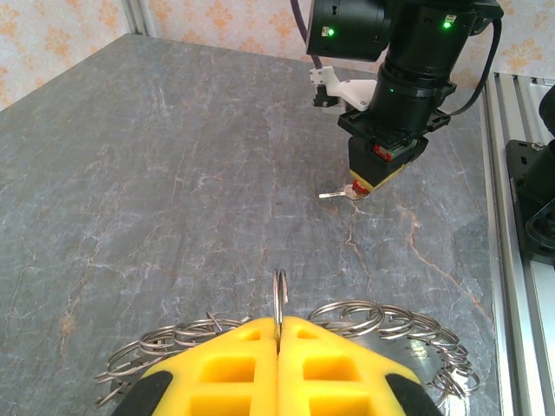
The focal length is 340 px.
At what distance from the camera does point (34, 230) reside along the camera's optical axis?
0.371 metres

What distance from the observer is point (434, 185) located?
0.416m

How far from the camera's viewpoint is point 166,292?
322 millimetres

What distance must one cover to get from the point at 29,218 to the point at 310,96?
0.424 m

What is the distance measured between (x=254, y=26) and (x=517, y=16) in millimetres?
461

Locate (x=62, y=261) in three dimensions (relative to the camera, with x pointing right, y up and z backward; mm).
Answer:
(-215, -54, -345)

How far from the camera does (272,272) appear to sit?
13.25 inches

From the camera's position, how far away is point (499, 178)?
424 millimetres

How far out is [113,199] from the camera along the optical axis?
0.401 meters

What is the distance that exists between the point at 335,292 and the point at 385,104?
0.176 meters

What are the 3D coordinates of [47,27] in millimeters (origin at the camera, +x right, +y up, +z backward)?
(-393, 316, -588)

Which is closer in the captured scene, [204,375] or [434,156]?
[204,375]

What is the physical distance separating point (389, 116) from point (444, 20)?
3.21 inches

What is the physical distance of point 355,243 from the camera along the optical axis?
35.9 centimetres

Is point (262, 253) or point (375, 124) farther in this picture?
point (262, 253)

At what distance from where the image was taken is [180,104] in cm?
53.9

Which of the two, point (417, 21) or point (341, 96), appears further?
point (341, 96)
